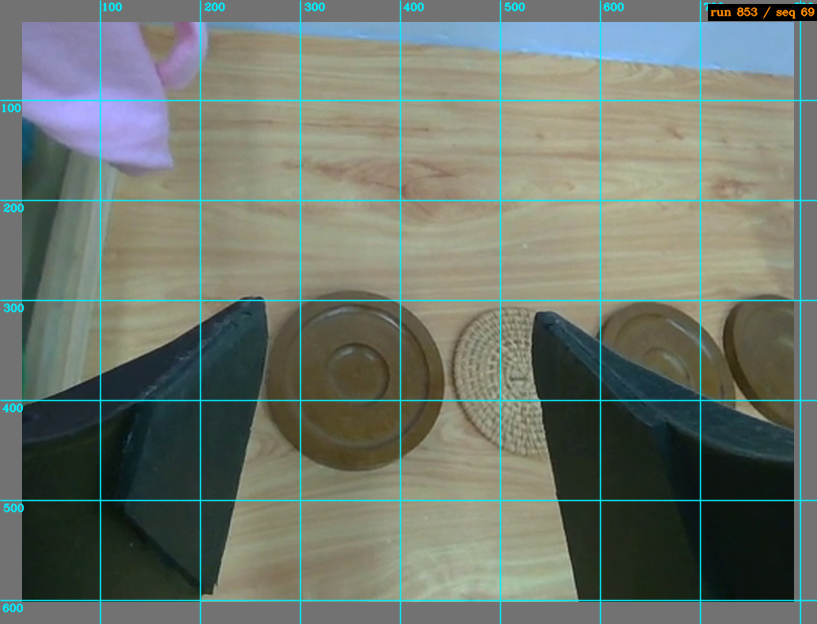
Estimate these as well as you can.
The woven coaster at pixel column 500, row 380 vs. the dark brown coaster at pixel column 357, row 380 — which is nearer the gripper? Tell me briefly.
Should be the dark brown coaster.
